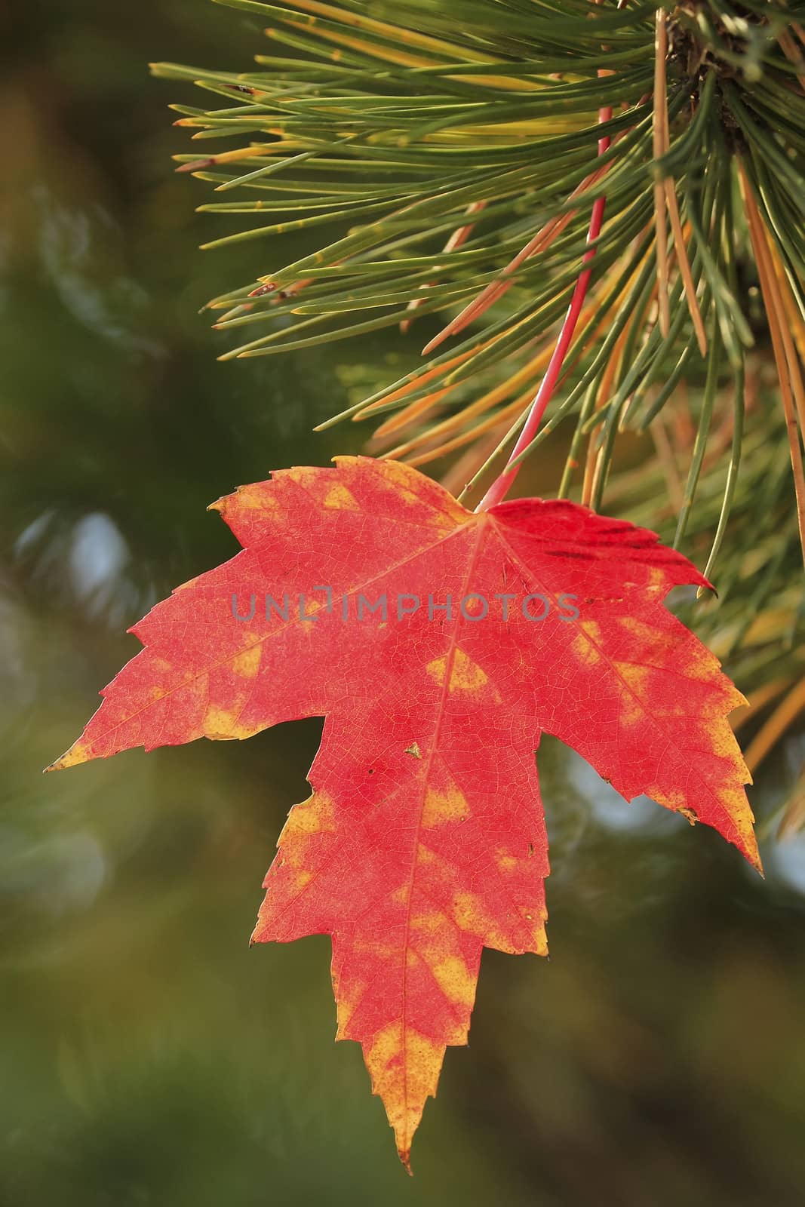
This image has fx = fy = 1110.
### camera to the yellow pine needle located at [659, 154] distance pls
136 millimeters

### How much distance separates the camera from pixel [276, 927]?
138 millimeters

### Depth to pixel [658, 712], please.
137 millimeters

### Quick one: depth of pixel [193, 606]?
140 millimeters

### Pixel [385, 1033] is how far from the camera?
134 millimeters

